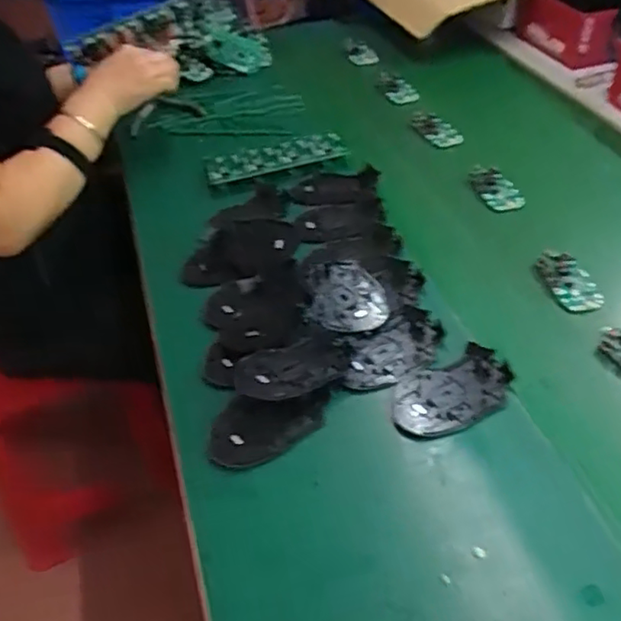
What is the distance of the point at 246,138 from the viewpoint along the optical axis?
0.950m

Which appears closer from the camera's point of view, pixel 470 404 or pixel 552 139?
pixel 470 404

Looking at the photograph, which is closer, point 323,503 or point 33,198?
point 323,503

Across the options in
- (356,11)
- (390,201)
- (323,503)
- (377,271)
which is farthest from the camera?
(356,11)

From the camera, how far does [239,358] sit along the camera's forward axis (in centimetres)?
58.4

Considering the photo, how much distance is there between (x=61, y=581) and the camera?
1299 mm

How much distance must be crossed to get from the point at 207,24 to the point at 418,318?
81.3 cm

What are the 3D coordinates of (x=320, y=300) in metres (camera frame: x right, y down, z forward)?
(0.011, -0.010, 0.638)

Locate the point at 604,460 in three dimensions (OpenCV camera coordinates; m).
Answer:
(0.241, 0.122, 0.467)

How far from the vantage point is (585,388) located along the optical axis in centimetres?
53.0

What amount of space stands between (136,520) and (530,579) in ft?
3.454

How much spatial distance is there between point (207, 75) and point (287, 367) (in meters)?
0.756

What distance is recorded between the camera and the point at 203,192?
0.826 metres

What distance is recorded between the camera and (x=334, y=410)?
53.8 cm

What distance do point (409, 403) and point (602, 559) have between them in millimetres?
197

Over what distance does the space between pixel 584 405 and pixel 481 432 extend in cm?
10.0

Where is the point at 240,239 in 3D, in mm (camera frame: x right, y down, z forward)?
(-80, -82, 730)

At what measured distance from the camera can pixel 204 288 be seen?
69.6 cm

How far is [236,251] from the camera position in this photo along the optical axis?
2.356 feet

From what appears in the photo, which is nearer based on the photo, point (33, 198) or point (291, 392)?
point (291, 392)

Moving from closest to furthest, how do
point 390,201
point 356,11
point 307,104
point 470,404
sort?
point 470,404 < point 390,201 < point 307,104 < point 356,11

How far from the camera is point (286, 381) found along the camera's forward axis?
1.787 ft

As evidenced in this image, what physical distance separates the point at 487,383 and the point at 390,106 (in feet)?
2.093
